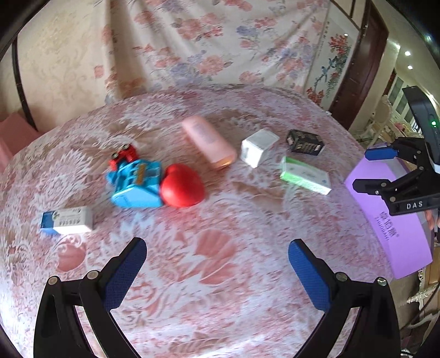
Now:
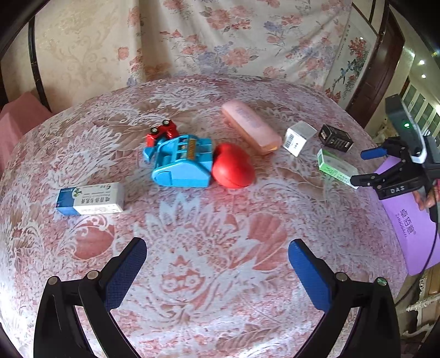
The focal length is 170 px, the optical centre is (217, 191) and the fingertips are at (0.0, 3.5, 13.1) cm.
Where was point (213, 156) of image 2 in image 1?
[161, 179]
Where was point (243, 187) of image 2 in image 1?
[193, 205]
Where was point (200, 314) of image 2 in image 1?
[153, 320]
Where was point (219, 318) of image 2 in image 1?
[169, 325]
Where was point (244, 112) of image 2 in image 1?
[200, 127]
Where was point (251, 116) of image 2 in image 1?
[207, 131]
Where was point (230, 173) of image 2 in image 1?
[175, 194]
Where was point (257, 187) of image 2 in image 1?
[208, 203]
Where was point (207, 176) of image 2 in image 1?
[156, 198]
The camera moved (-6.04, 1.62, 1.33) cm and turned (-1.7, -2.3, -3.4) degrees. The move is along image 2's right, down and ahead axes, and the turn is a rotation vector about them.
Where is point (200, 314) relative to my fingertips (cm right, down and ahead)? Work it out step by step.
Same point in image 1: (153, 320)
Lens distortion: too large to triangulate
Estimated depth ~ 14.1 cm
Right of the camera ~ -1.7 cm
Down from the camera ~ 12.8 cm
Offset = (right, down, depth) - fingertips = (-1.7, 12.8, 14.1) - (0.0, 3.5, 13.1) = (-1.7, 9.3, 1.0) cm
Would closing now pinch that exact spot? no
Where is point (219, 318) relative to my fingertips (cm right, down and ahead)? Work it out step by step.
Same point in image 1: (169, 325)
Lens distortion: too large to triangulate
Estimated depth ~ 14.0 cm
Right of the camera ~ 0.2 cm
Down from the camera ~ 13.2 cm
Offset = (right, down, depth) - fingertips = (0.2, 13.2, 14.0) - (0.0, 3.5, 13.1) = (0.2, 9.7, 0.9) cm
Would closing now pinch that exact spot? no
